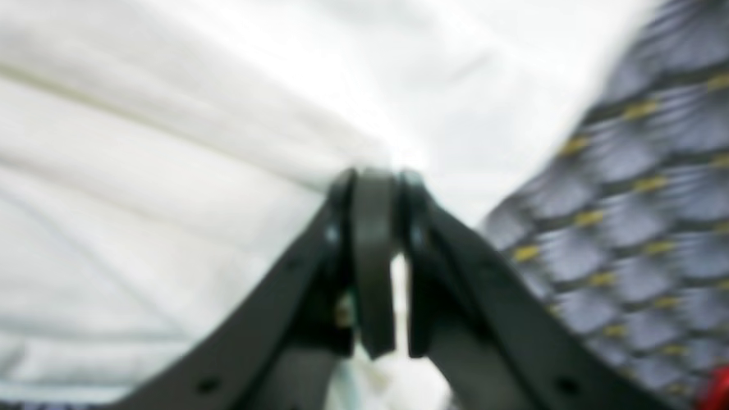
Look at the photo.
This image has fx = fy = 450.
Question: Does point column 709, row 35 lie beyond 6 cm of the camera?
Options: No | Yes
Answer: Yes

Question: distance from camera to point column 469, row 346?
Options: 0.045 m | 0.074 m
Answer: 0.074 m

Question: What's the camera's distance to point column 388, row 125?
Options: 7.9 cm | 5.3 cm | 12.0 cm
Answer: 12.0 cm

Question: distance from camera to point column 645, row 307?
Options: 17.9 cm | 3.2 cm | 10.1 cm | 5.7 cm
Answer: 17.9 cm

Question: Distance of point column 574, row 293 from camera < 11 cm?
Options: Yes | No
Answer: No

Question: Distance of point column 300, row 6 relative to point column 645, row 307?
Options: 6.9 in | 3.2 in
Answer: 6.9 in

